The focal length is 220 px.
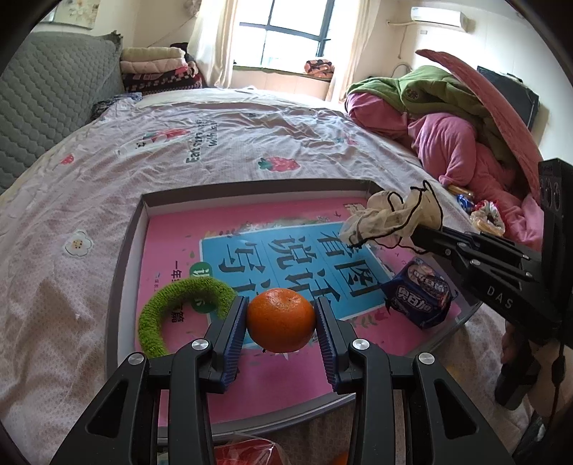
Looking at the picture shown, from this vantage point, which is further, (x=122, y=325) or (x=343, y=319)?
(x=343, y=319)

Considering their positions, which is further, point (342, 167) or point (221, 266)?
point (342, 167)

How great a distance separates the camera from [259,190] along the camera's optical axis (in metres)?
0.252

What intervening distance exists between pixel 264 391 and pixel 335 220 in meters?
0.198

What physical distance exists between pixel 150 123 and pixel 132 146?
0.576 ft

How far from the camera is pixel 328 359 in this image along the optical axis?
80mm

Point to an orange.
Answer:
[280,319]

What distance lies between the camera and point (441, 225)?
0.149 meters

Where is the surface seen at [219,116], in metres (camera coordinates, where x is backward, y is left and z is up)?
(-0.513, 0.174, 0.353)

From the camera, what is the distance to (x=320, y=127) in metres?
0.572

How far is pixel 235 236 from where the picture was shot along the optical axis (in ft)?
0.699

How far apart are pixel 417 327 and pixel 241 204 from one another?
22.3cm

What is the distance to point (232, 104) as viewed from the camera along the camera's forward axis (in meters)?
0.622

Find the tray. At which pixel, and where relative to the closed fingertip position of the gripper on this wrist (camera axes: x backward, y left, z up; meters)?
(124, 265), offset (-0.010, 0.124, 0.019)

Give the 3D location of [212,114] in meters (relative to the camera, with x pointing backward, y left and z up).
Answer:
(-0.523, 0.198, 0.370)

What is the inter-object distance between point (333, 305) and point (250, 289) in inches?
2.63

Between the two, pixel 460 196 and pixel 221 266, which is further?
pixel 460 196

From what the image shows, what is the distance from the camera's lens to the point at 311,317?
11.0 cm

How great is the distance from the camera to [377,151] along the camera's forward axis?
51.6 centimetres

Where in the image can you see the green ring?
[172, 315]
